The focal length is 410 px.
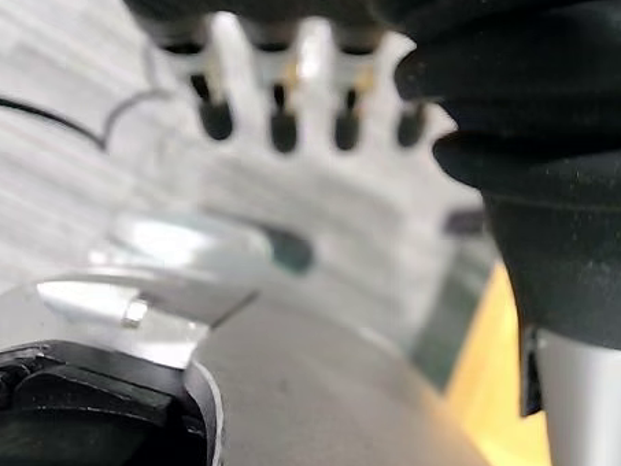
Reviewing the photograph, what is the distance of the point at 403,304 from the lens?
0.612m

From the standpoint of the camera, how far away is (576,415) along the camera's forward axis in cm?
8.2

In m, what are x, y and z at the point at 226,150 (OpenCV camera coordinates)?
(-0.107, -0.108, 0.534)

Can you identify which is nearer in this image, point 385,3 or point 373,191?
point 385,3

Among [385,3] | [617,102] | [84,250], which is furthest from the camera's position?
[84,250]

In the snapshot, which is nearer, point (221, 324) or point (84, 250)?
point (221, 324)

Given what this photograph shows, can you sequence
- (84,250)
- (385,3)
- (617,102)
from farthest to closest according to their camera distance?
(84,250), (385,3), (617,102)

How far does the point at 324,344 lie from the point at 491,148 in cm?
5.3

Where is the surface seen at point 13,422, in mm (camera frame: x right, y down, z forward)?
(-44, 28, 61)

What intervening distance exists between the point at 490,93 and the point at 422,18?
0.020 meters

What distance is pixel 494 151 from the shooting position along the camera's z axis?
0.231 feet

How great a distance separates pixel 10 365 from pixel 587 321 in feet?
0.332

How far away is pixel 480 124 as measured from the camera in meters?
0.071

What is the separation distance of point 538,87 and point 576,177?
0.014 metres

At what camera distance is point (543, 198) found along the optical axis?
0.217 feet

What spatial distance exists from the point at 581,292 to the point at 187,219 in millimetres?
491

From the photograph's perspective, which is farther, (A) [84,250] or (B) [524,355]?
(A) [84,250]

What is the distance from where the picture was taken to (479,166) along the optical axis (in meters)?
0.073

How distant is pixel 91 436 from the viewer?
0.063 meters

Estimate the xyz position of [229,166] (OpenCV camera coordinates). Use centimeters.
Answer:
(-10.4, -8.7, 53.5)

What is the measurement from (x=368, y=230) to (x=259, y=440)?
0.542 meters

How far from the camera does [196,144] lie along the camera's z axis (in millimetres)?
524

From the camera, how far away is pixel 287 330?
0.090 meters
